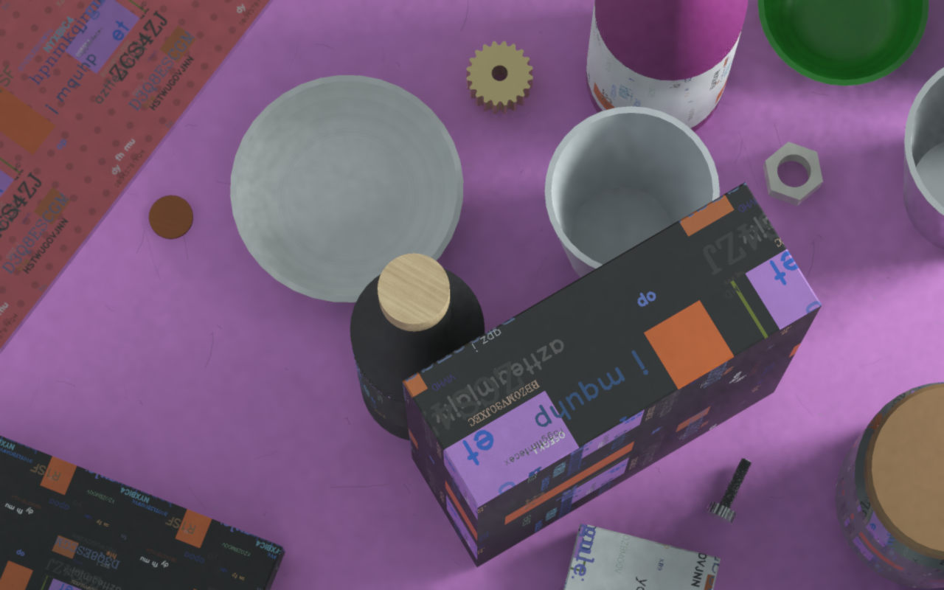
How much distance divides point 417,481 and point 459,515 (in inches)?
3.85

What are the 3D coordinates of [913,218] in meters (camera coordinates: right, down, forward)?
(0.214, -0.037, 1.598)

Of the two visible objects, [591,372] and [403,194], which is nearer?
[591,372]

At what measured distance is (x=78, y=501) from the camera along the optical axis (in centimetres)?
156.5

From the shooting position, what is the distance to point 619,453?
1472mm

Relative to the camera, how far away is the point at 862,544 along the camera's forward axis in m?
1.55

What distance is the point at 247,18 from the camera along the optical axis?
258.5 centimetres

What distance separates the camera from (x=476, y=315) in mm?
1456

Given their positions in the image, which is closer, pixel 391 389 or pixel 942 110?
pixel 391 389

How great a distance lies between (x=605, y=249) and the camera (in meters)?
1.61

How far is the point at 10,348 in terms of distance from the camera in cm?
160.3

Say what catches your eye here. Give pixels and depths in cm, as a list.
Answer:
- coin (170, 217): 161.4 cm
- bolt (729, 495): 157.9 cm

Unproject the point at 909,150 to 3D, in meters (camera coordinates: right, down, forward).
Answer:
(0.201, -0.066, 1.513)

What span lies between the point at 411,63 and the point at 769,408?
0.24 m

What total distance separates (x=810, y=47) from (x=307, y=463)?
32.1cm

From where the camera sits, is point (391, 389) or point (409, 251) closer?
point (391, 389)

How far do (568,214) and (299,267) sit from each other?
13.3cm

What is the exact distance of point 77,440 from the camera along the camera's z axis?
5.231 feet
